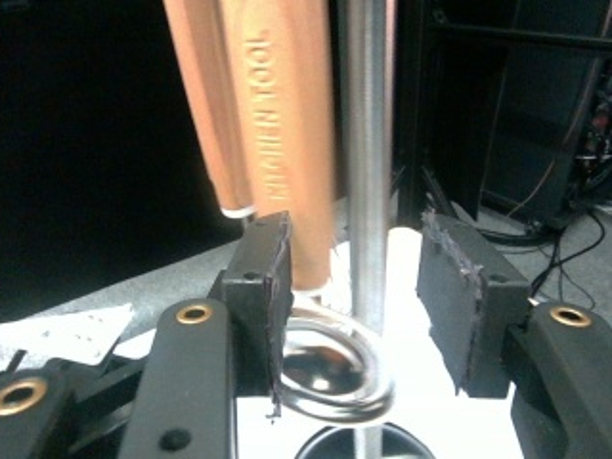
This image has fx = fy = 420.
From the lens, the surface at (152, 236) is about 133.6 centimeters away.
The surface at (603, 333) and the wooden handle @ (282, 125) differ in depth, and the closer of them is the surface at (603, 333).
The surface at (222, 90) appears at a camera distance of 13.8 centimeters.
